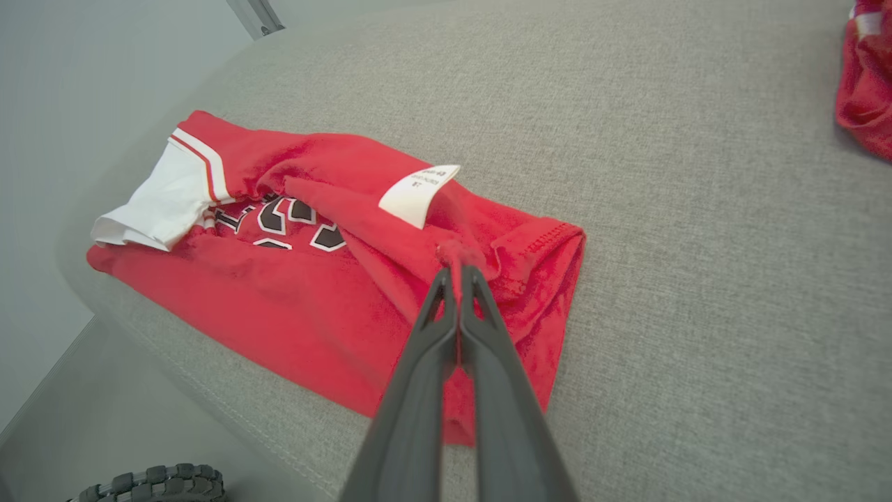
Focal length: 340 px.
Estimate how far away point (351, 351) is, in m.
0.166
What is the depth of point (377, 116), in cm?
29.2
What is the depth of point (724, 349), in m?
0.136
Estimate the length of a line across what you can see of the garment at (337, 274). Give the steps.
Real size ≈ 15.1 cm
Opposite edges: (292, 381), (391, 148)
Apparent size = √((391 - 292)² + (381 - 148)²) = 253 px
